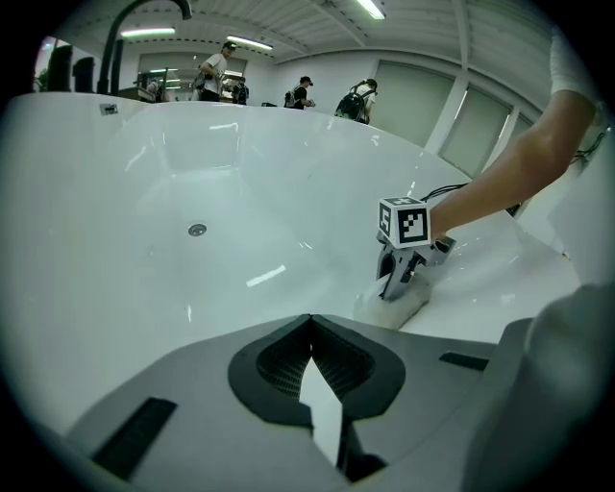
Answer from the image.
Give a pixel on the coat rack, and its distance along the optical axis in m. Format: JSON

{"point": null, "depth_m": null}

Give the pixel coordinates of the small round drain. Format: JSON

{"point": [197, 231]}

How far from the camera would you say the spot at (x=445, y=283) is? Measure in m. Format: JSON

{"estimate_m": 0.274}

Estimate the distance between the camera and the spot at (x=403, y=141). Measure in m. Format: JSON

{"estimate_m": 0.302}

